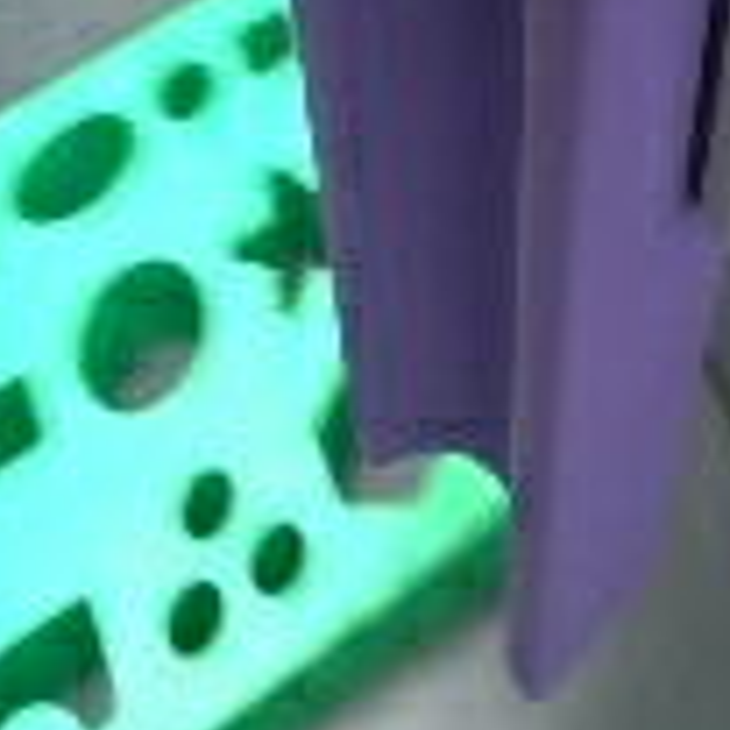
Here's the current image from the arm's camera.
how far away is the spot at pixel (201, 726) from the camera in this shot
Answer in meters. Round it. 0.39
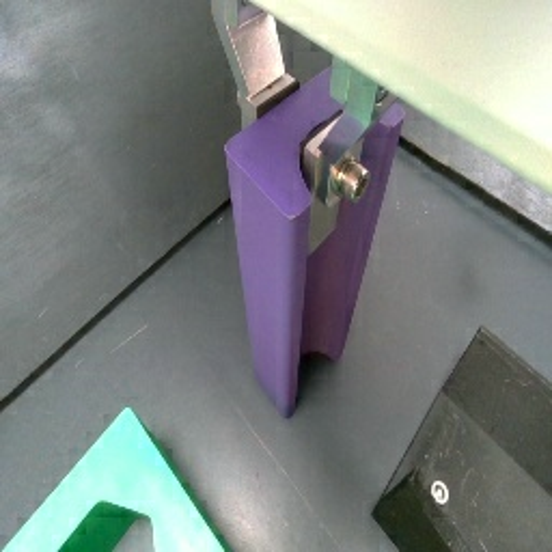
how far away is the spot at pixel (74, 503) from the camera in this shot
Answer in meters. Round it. 0.16
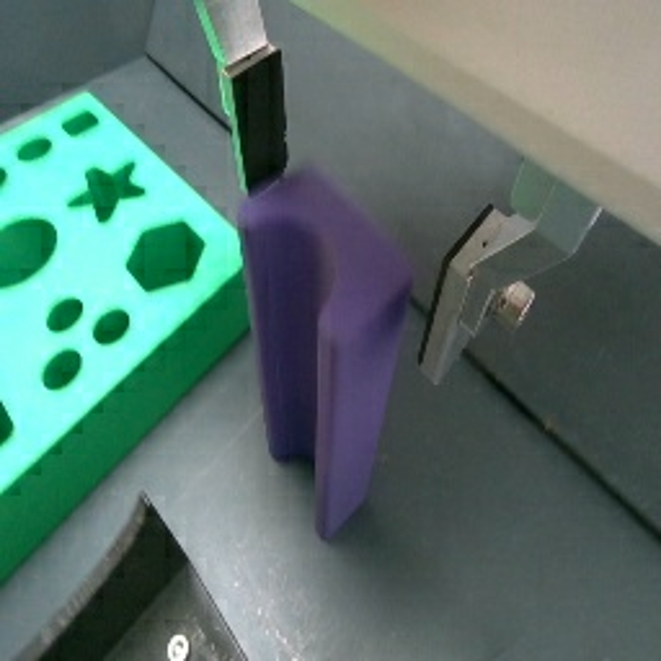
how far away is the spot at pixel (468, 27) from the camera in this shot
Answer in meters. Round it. 0.07
